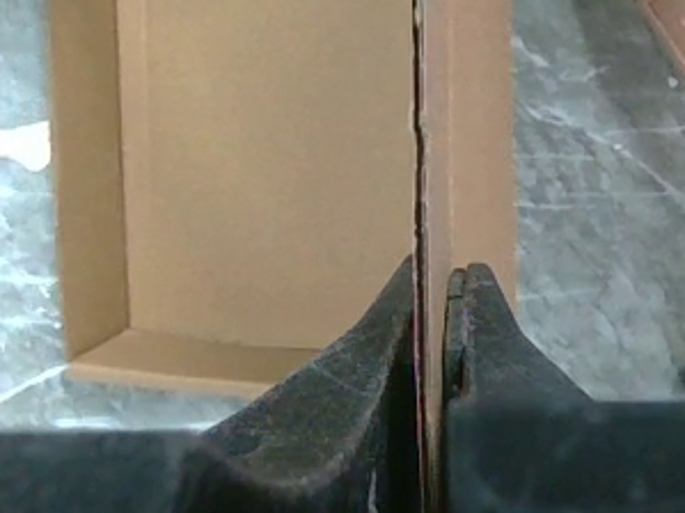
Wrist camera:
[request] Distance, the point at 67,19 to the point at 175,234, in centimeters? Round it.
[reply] Roughly 8 cm.
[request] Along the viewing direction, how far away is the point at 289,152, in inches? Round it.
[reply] Maybe 11 in.
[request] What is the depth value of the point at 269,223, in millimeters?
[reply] The point at 269,223 sits about 296 mm away.
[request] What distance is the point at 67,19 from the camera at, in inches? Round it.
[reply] Looks like 12 in.
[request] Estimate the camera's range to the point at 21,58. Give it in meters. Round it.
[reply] About 0.33 m from the camera.
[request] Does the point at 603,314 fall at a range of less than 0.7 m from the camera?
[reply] Yep.
